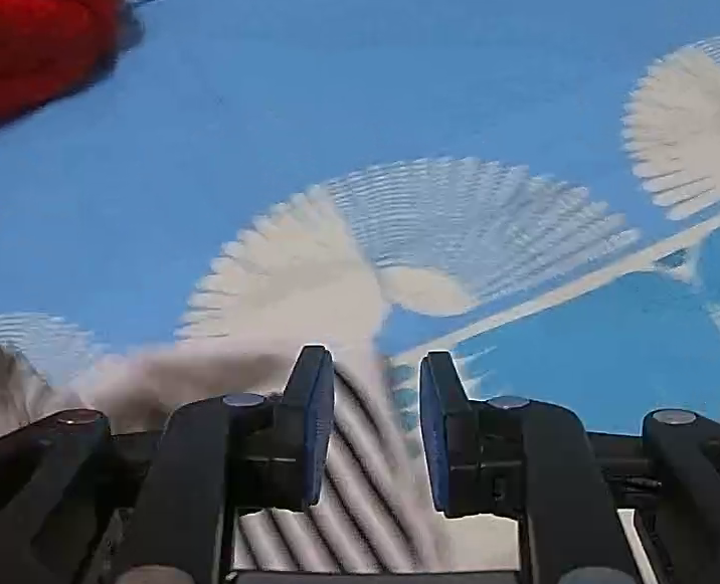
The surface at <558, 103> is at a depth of 0.50 meters.
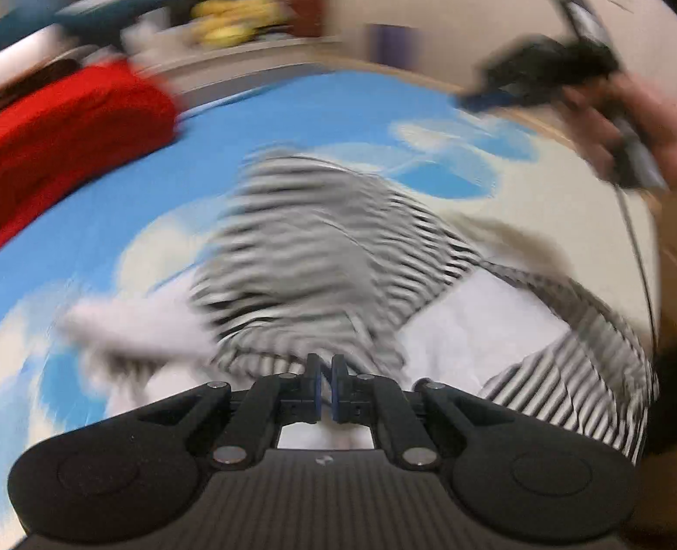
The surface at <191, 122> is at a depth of 0.75 meters.
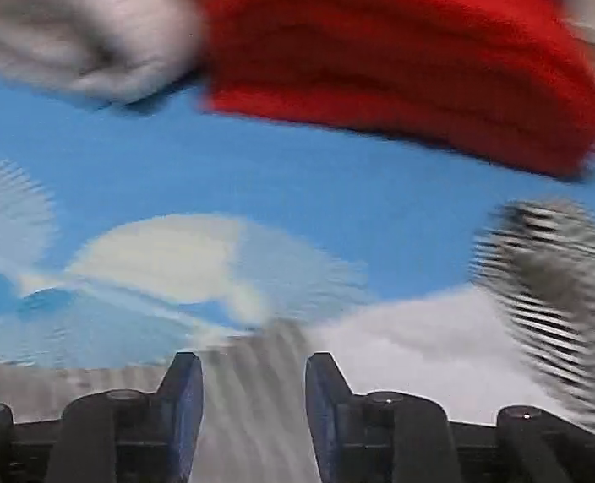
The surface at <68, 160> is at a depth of 0.62 meters.
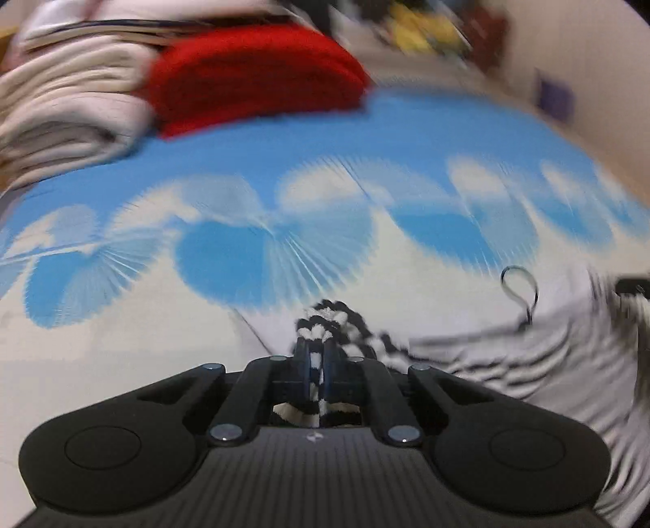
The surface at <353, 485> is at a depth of 0.04 meters.
